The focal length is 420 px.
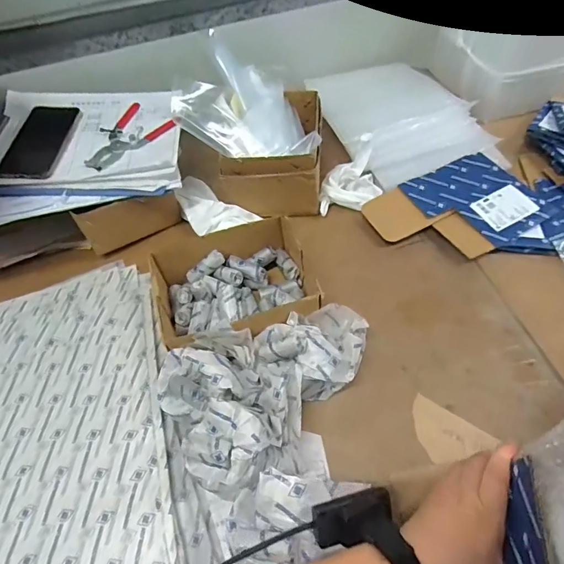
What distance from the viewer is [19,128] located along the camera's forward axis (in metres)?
0.677

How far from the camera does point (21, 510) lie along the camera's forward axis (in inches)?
18.13

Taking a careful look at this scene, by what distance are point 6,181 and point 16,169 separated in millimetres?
27

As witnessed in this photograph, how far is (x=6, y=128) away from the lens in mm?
675

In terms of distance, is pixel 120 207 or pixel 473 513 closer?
pixel 473 513

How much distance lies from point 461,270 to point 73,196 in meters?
0.570

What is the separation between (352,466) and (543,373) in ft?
0.839

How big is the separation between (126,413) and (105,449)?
0.044m

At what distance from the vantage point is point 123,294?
2.047 feet

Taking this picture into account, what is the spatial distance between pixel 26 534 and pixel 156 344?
244mm

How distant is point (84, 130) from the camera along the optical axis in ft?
2.212

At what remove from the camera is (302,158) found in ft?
2.014

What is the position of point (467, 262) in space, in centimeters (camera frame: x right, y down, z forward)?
(26.7, -2.7, 59.9)

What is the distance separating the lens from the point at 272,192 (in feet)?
2.173

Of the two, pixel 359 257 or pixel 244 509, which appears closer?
pixel 244 509

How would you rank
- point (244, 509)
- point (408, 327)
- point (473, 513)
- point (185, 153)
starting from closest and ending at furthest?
point (473, 513) < point (244, 509) < point (408, 327) < point (185, 153)

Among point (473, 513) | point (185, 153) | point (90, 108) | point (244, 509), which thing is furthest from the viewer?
point (185, 153)

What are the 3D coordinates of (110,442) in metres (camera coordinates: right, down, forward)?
(-0.201, 0.188, 0.489)

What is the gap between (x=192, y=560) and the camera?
42.5 centimetres

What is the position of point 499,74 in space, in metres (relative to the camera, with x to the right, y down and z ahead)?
(0.379, -0.361, 0.725)

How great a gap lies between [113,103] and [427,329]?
2.078 feet

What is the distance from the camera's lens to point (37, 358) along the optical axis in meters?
0.566

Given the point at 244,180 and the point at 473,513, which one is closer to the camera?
the point at 473,513
